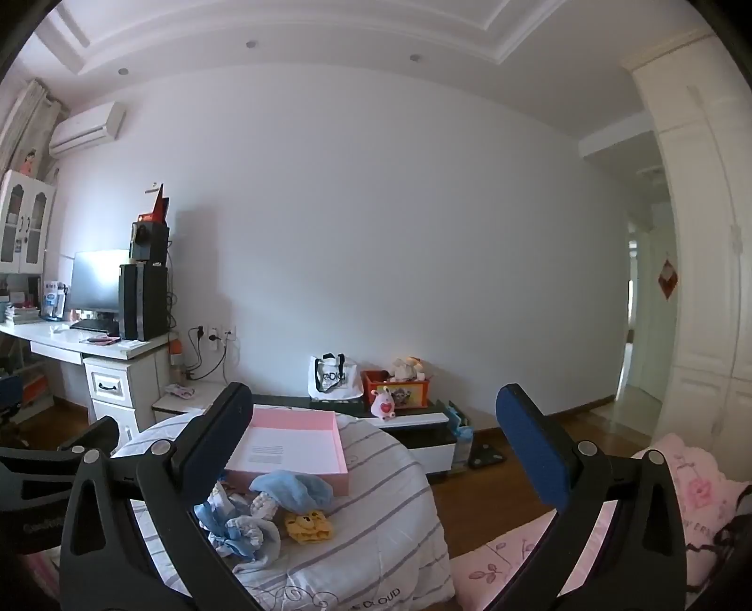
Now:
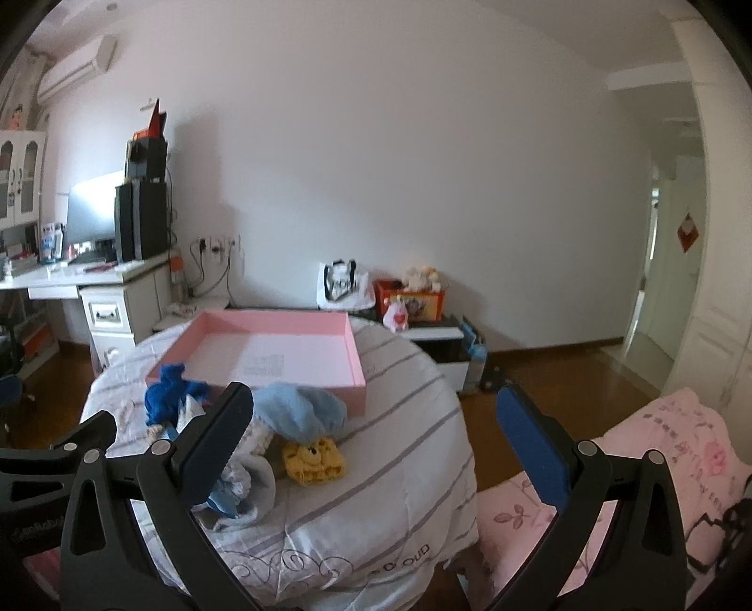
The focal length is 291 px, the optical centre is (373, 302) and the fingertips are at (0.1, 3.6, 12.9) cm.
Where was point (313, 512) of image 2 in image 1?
[308, 561]
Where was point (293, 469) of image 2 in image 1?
[293, 531]
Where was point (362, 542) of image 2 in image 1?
[345, 582]
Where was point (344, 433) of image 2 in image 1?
[331, 508]
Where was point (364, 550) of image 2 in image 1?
[347, 588]
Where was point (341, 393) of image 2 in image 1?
[329, 478]
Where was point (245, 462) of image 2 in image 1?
[259, 524]
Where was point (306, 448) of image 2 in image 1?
[302, 517]
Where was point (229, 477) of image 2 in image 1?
[248, 533]
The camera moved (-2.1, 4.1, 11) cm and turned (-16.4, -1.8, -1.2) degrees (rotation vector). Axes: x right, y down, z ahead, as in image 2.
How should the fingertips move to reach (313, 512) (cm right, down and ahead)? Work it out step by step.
Match in image 1: (308, 561)
Lens distortion: too large to triangulate
Estimated depth ≈ 21.0 cm
Right of the camera ≈ -5.5 cm
Down from the camera ≈ 19.2 cm
From the fingertips = (right, down, depth) - fingertips = (-5.5, 19.2, 21.0) - (0.1, 3.6, 12.9) = (-5.6, 15.6, 8.1) cm
Between the fingers? no
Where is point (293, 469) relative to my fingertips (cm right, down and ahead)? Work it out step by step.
Match in image 1: (293, 531)
Lens distortion: too large to triangulate
Estimated depth ≈ 23.2 cm
Right of the camera ≈ -7.4 cm
Down from the camera ≈ 15.6 cm
From the fingertips = (right, down, depth) - fingertips = (-7.4, 15.6, 23.2) - (0.1, 3.6, 12.9) = (-7.5, 12.0, 10.3) cm
Between the fingers? no
